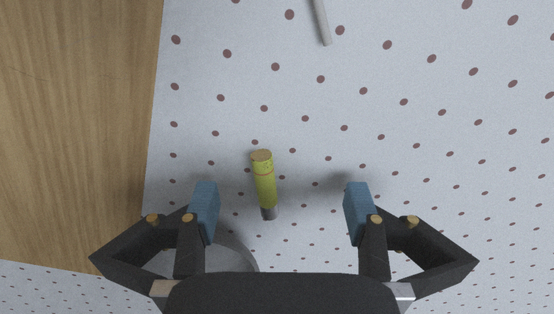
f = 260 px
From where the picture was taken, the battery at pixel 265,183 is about 12.8cm away.
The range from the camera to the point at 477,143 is 12.4cm.
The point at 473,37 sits 9.4cm from the camera.
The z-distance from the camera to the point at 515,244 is 17.8cm.
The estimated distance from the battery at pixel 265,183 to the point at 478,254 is 17.1cm.
